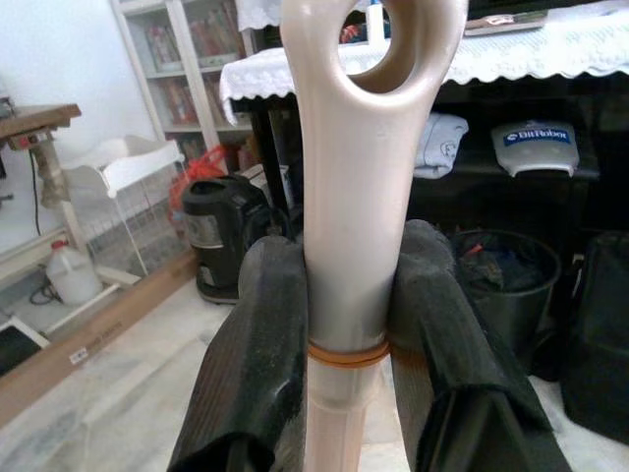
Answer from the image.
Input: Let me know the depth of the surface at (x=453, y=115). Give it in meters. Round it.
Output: 1.08 meters.
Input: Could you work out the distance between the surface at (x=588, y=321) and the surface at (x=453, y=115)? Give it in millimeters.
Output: 592 millimeters.
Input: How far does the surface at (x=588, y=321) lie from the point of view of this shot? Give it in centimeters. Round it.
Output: 81 centimeters.
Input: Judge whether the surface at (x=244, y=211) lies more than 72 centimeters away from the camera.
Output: Yes.
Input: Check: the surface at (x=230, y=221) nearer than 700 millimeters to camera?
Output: No.
